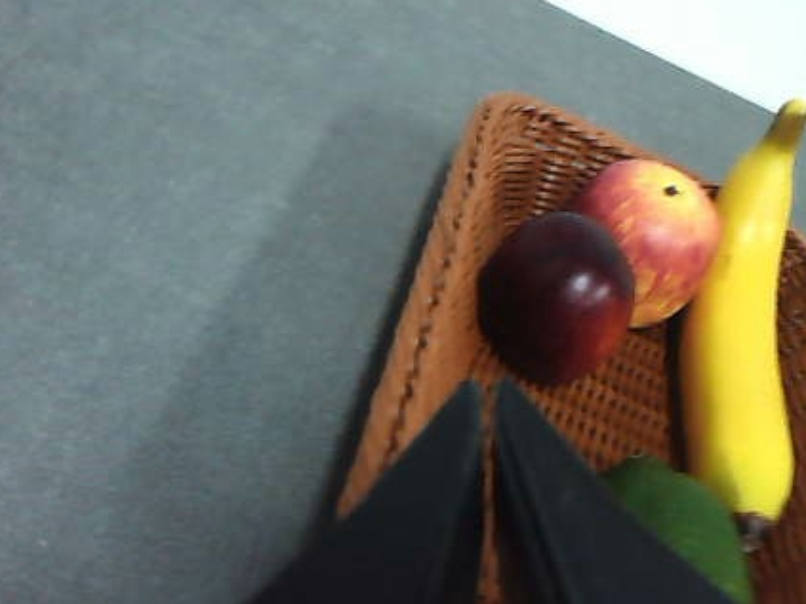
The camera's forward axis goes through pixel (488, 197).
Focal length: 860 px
- With axes x forward, y left, z up, give the vector in m that goes from the camera to the banana.
= (0.340, -0.096, -0.086)
- Suppose the camera sits at the origin with axes x forward, y left, z up. Where, in m, is the red-orange apple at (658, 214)?
= (0.373, -0.073, -0.007)
